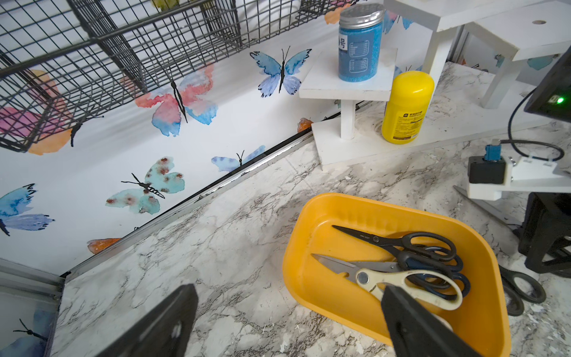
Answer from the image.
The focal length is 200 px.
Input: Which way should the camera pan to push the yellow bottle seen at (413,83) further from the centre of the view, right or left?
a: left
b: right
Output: a
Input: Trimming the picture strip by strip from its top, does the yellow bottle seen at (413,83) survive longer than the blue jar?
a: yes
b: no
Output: a
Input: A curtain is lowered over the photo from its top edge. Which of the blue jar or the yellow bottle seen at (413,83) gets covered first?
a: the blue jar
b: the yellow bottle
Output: a
